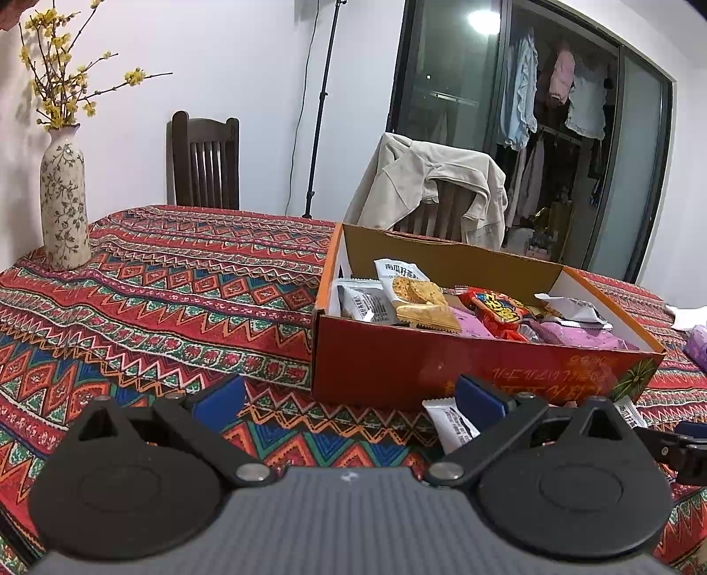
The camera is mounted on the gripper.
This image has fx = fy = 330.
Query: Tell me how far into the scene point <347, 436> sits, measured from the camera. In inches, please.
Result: 7.7
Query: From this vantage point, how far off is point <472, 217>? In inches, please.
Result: 44.6
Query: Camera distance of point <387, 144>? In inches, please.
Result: 42.9
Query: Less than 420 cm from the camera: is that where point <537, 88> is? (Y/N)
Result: Y
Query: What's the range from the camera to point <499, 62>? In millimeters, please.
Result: 1536
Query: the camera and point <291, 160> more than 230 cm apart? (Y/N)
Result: N
